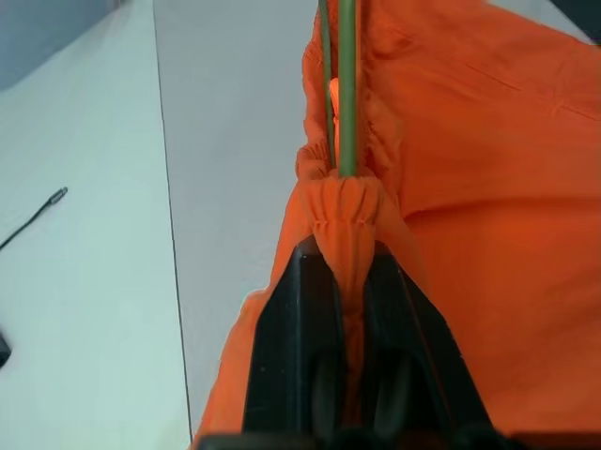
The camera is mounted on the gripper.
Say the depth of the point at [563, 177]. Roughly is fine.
approx. 21 centimeters
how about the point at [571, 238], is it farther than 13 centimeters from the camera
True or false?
true
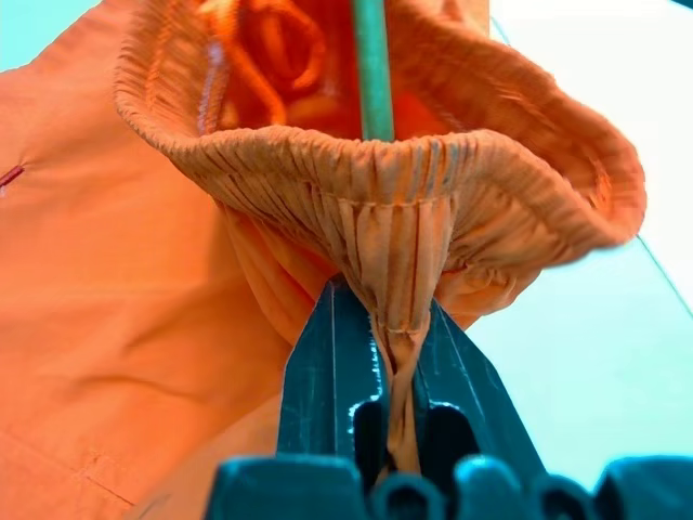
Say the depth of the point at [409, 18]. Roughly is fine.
approx. 10 centimeters
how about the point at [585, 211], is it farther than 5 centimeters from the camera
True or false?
true
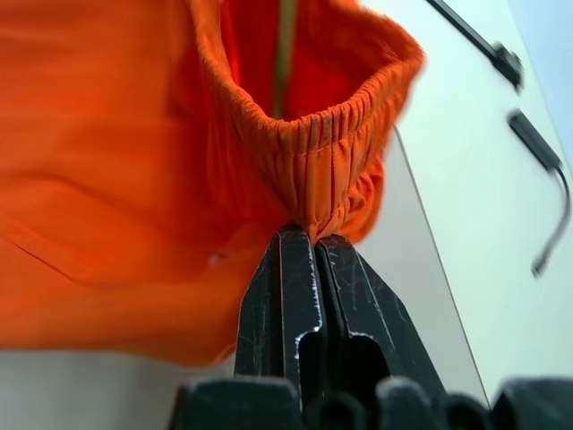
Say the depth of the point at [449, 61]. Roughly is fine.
approx. 45 centimeters
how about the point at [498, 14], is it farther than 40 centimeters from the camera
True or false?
true
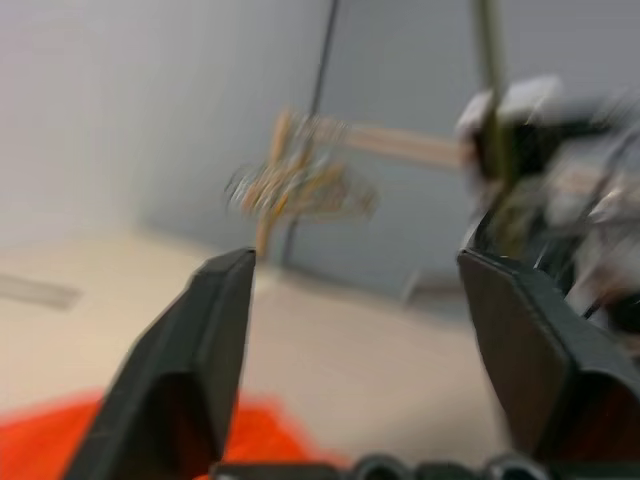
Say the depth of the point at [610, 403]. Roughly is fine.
approx. 6 centimeters
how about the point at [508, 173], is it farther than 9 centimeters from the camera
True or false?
true
